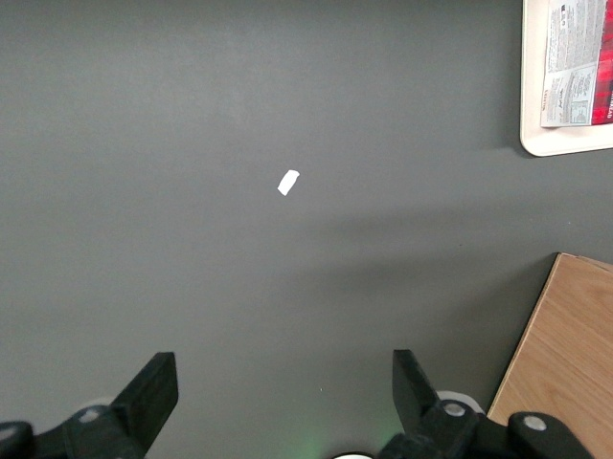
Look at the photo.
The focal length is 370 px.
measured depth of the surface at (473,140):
54.6 cm
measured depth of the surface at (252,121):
53.9 cm
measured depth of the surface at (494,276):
60.1 cm
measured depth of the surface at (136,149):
54.8 cm
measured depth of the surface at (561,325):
54.6 cm
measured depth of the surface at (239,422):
67.3 cm
